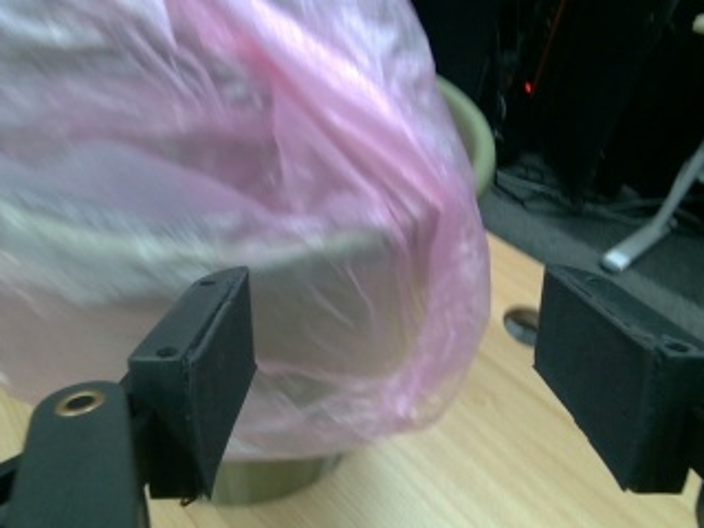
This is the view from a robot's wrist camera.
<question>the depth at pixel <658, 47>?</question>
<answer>That's 130.9 cm.</answer>
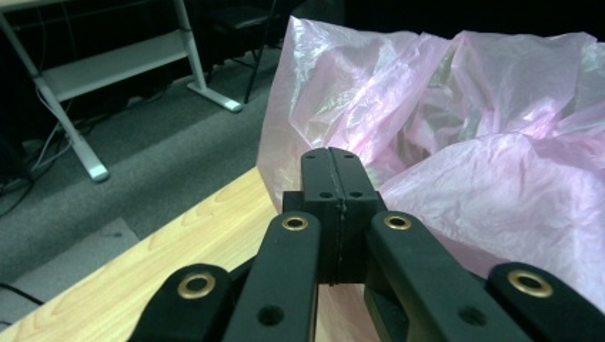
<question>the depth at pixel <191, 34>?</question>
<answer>That's 174.7 cm.</answer>
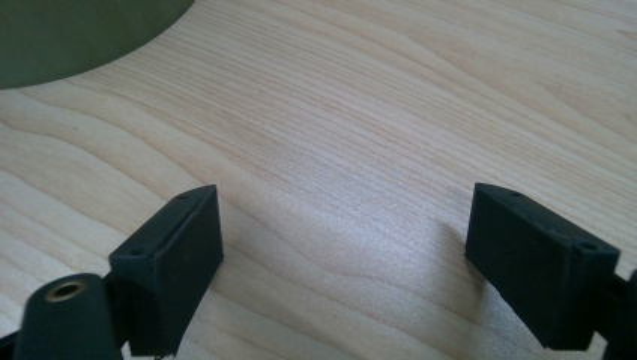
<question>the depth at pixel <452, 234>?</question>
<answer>That's 10.5 cm.</answer>
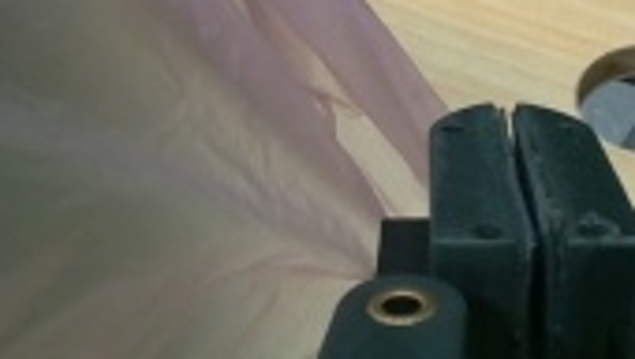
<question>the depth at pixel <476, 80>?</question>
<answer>That's 29.2 cm.</answer>
